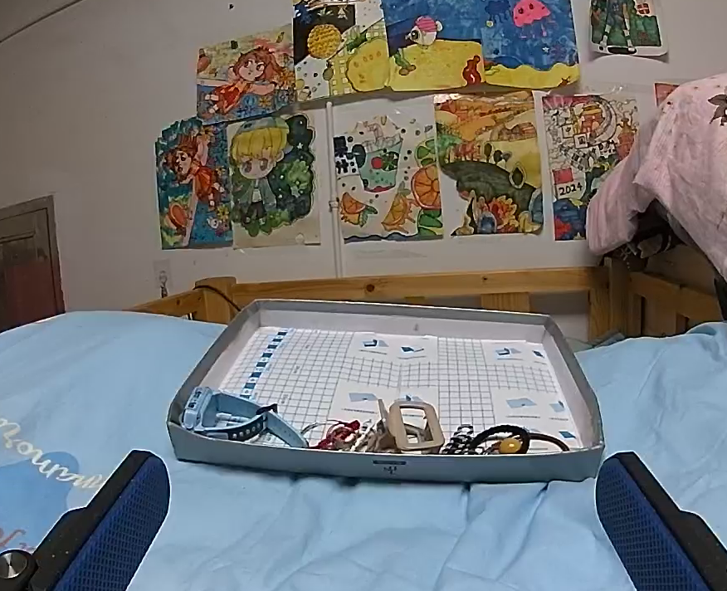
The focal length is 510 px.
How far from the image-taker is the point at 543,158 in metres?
1.195

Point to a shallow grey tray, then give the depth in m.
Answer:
(583, 463), 0.342 m

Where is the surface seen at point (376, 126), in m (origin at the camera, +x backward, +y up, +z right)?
(-1.271, 0.436, 0.031)

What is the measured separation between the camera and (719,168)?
1.646 feet

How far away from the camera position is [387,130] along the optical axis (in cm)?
126.7

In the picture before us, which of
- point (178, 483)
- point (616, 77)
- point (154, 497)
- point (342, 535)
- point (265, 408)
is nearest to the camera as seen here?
point (154, 497)

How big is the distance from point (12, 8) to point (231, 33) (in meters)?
1.157

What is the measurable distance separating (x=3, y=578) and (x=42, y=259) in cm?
188.3

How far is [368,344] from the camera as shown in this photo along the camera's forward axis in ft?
1.847

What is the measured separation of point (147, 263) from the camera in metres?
1.475

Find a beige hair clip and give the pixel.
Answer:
[414, 426]

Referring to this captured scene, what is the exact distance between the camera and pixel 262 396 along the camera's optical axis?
1.546 ft

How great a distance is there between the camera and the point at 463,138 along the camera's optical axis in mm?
1230

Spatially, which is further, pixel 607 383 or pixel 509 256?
pixel 509 256

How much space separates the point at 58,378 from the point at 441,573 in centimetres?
39.2

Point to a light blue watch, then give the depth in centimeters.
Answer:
[230, 412], 43.1 centimeters

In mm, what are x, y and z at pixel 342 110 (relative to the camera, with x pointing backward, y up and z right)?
(-1282, 484, -57)

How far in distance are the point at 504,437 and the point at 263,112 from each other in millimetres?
1177

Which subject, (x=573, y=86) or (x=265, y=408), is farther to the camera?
(x=573, y=86)

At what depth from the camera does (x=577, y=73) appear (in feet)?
3.740
